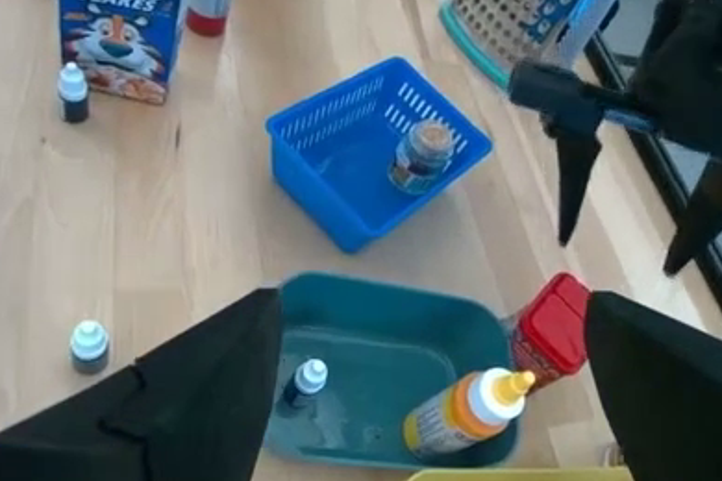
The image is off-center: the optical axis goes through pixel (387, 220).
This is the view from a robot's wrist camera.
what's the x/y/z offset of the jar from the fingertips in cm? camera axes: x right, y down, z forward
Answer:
(2.0, -6.4, 35.3)
